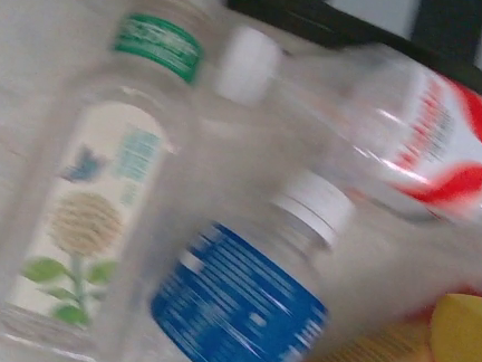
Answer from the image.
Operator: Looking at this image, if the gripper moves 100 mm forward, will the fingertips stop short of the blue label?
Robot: No
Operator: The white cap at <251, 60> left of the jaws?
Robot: No
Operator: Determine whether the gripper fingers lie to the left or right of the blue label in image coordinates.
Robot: Left
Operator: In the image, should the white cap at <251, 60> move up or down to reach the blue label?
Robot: Down
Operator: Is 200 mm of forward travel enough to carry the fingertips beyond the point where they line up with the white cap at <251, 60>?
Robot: Yes
